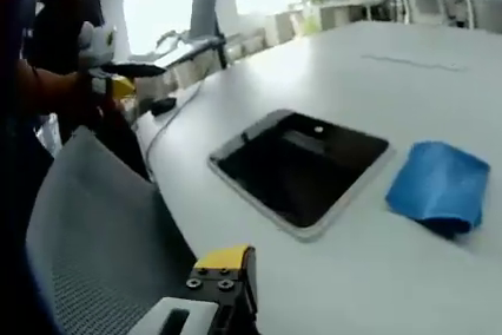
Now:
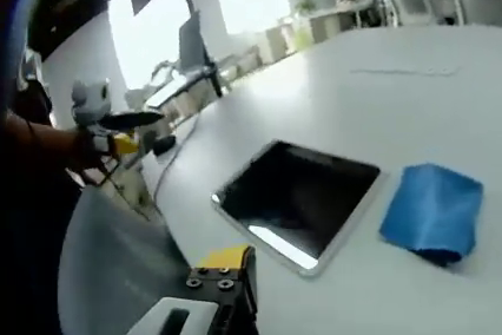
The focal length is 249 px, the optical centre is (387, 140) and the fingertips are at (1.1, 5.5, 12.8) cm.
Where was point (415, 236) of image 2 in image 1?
[422, 206]
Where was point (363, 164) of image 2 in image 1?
[371, 136]
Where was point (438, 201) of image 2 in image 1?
[446, 175]
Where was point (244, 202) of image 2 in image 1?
[243, 163]
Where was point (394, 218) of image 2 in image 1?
[400, 189]
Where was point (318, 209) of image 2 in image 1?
[320, 178]
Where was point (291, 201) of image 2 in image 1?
[292, 167]
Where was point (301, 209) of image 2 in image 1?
[302, 176]
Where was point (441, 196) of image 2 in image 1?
[450, 171]
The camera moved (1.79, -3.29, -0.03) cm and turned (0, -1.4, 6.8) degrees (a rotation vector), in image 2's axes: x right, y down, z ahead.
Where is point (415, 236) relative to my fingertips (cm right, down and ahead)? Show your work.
Match in image 1: (422, 206)
Lens distortion: too large to triangulate
Depth by eye: about 21.7 cm
Right of the camera: about 2.6 cm
Down from the camera: about 8.9 cm
Offset = (right, down, depth) - fingertips = (2.6, 8.9, 21.7) - (1.1, 5.5, 12.8) = (1.5, 3.4, 8.9) cm
Is that point where the fingertips would close? no
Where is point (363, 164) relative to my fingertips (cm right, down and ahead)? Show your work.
Match in image 1: (371, 136)
Lens distortion: small
Corrected for the turn = (371, 136) rotated by (0, 1.4, -6.8) degrees = (377, 138)
Shift in y = 138 - 164 = -26 px
Pixels from centre = 138 - 140 = -2 px
Depth = (focal length * move down - pixels from centre * move ahead) / shift = (249 * (-3.29) - (-2) * (-0.03)) / (-26) = (-819.21 - 0.06) / (-26) = -819.27 / (-26) = 31.5 cm
Right of the camera = (x - centre x) * depth / focal length = (363 - 387) * 31.5 / 249 = -3.0 cm
Down from the camera = (y - centre y) * depth / focal length = (164 - 140) * 31.5 / 249 = 3.0 cm
Offset = (right, down, depth) - fingertips = (-3.0, 3.0, 31.5) - (1.1, 5.5, 12.8) = (-4.1, -2.5, 18.7) cm
Is that point where the fingertips would close? no
